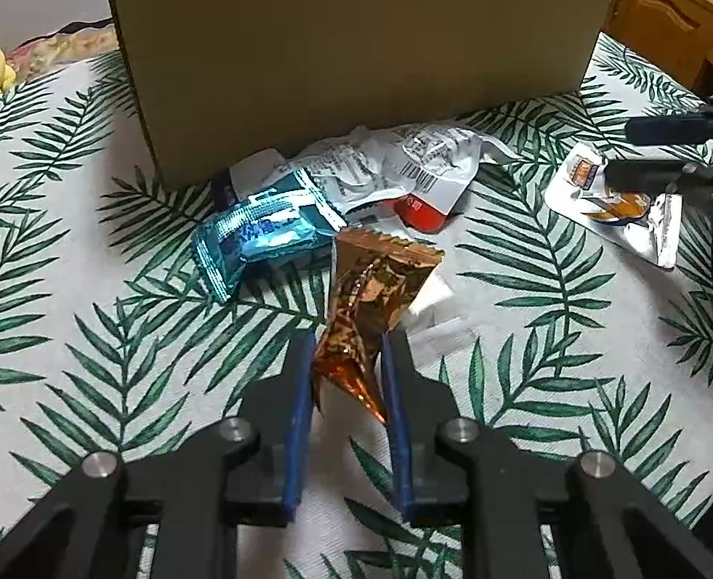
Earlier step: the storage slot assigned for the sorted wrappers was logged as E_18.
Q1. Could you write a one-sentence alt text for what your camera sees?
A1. A small pile of shiny wrappers lies on a leaf-patterned tablecloth beside a cardboard box, with a robot gripper in the foreground.

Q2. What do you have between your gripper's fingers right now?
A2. A shiny copper-coloured wrapped packet

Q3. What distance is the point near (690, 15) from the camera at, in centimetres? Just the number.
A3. 85.6

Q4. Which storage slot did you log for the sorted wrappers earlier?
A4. The storage slot logged for the sorted wrappers was E_18.

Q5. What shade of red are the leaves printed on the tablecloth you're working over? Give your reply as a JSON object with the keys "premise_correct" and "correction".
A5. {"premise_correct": false, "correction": "The leaves on the tablecloth are green, not red."}

